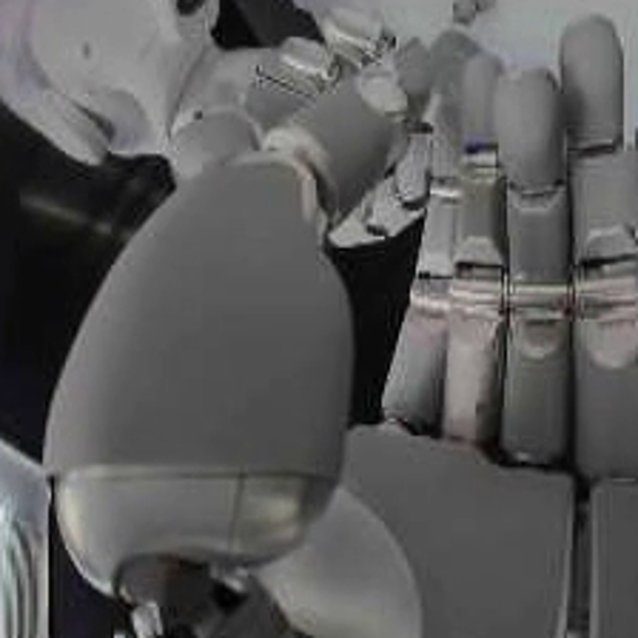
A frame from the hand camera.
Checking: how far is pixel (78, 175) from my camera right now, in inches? 44.2 in.
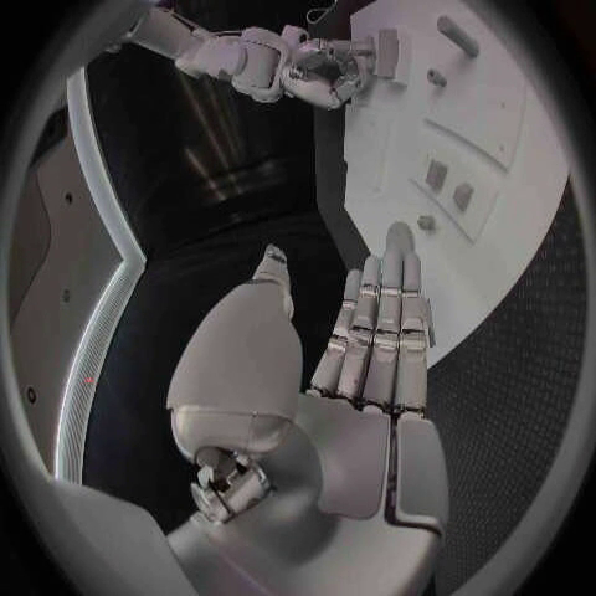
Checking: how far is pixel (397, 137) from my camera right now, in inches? 7.2 in.
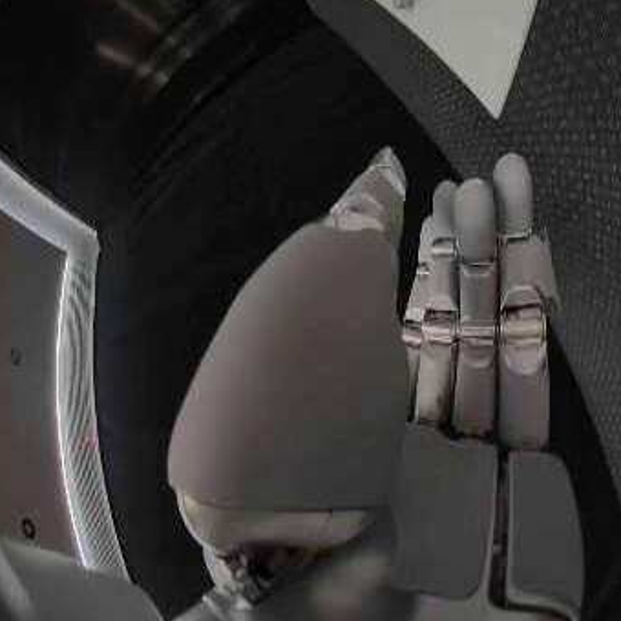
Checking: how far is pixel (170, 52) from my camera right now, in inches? 34.1 in.
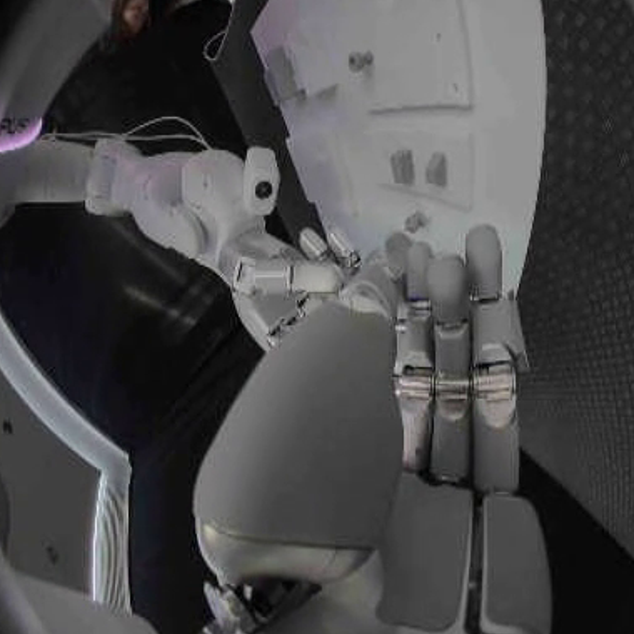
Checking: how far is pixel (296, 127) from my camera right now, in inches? 12.9 in.
